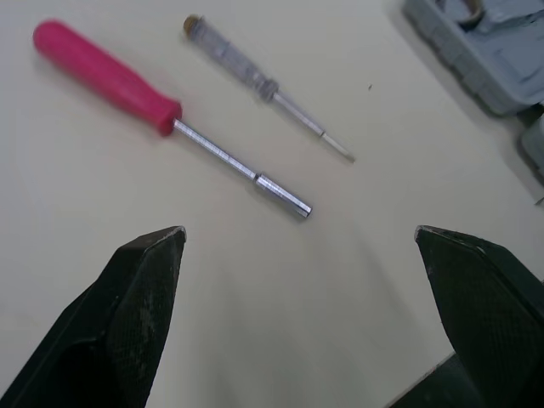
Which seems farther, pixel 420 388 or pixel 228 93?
pixel 228 93

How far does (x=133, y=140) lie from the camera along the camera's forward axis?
18.5 cm

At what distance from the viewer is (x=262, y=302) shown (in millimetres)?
164

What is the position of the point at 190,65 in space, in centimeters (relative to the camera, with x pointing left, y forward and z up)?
(5.3, 21.0, 8.9)

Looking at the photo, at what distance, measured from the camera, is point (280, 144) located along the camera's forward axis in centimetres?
19.8

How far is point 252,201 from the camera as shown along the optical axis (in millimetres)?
183

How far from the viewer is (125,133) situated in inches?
7.32

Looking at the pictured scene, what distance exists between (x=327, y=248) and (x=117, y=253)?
0.415 feet

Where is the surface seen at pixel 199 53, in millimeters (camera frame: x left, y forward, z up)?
(48, 213, 98)

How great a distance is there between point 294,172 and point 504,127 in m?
0.154

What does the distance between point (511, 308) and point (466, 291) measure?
0.045 ft

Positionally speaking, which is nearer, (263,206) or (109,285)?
(109,285)

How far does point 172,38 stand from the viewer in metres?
0.215

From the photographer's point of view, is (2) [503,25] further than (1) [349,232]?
Yes

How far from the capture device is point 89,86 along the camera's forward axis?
0.631ft

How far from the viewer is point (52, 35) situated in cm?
17.3

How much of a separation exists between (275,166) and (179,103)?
2.48 inches

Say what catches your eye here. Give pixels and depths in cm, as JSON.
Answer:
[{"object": "drivers", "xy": [161, 106], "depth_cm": 17.5}]
